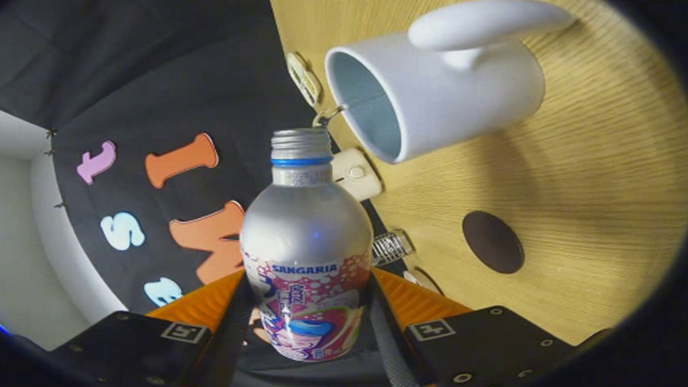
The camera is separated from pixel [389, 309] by 3.7 in.
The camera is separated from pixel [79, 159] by 27.4 in.
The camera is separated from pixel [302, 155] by 3.9 in.
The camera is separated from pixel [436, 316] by 3.3 in.
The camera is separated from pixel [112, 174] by 29.2 in.
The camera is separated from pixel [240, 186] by 33.1 in.
